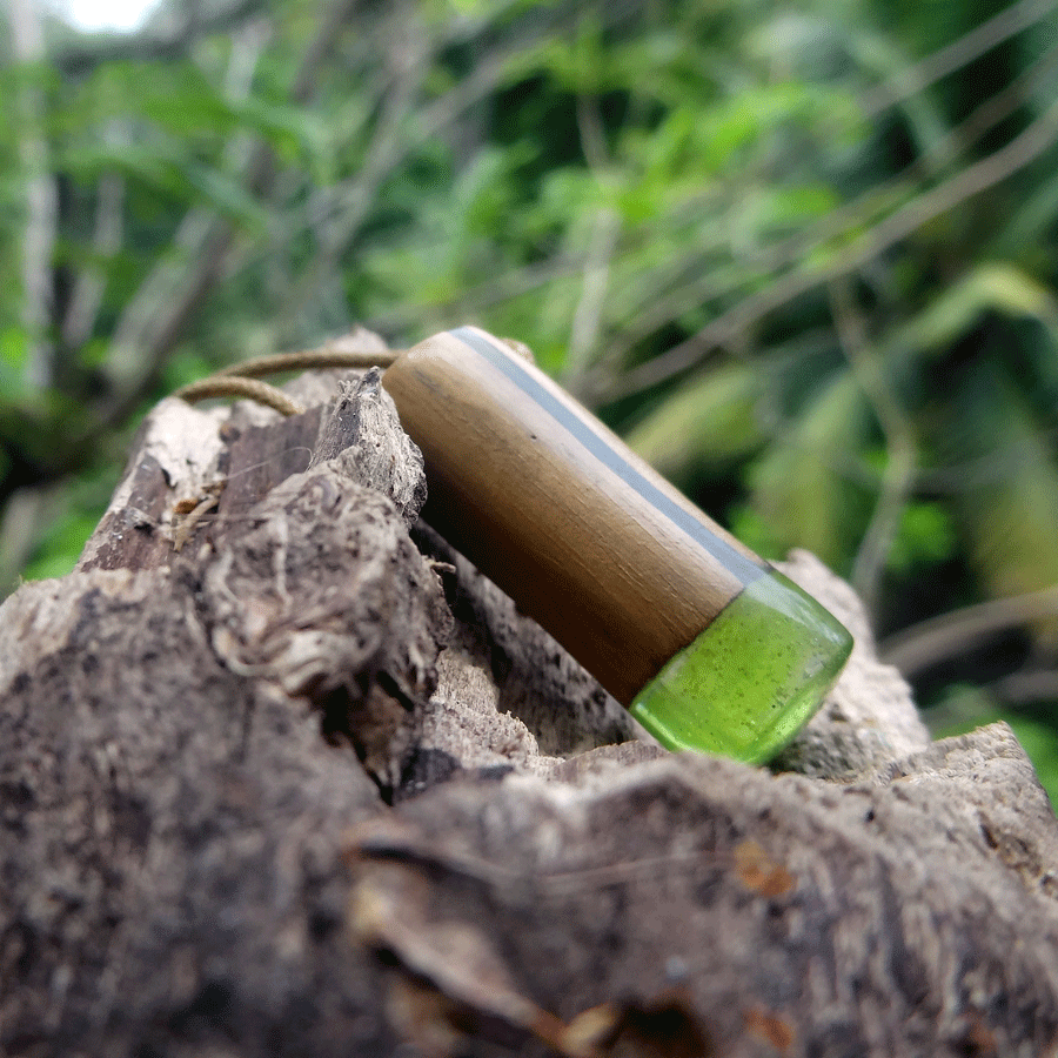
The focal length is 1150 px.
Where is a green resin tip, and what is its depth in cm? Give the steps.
Pixel: (747, 676)
Edge pixels: (657, 740), (831, 615)
Apparent span = √((831 - 657)² + (740 - 615)²) = 214 px
Real span ≈ 1.5 cm
Depth = focal length × real span / apparent span = 1150 × 1.5 / 214 = 8.1 cm
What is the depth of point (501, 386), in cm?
8.4
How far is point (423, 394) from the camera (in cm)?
8.5
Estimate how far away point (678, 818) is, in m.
0.061
